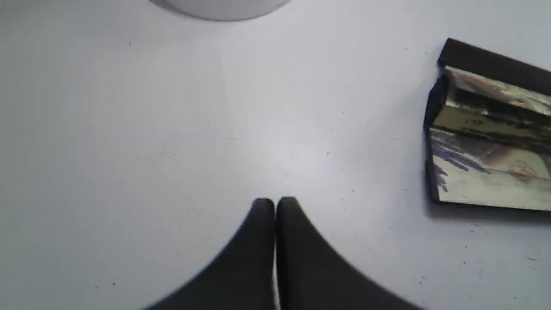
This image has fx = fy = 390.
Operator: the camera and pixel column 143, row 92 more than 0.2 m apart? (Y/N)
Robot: Y.
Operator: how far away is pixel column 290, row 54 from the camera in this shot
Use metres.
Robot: 0.308 m.
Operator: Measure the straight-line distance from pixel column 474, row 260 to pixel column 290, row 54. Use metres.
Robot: 0.189 m.
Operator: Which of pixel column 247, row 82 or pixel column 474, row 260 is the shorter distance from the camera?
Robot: Pixel column 474, row 260.
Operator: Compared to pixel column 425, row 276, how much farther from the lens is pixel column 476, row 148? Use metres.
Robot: 0.035 m.
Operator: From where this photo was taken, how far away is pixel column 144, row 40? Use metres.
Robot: 0.312 m.
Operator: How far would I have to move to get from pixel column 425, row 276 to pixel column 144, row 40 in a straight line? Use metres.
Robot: 0.262 m.
